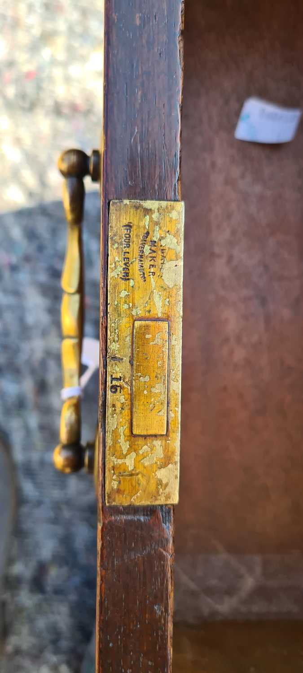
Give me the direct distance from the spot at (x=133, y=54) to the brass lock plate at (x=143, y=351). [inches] Around 2.6in.
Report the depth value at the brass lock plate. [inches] Around 5.1in.
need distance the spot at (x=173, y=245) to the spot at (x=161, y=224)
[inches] Around 0.2in.
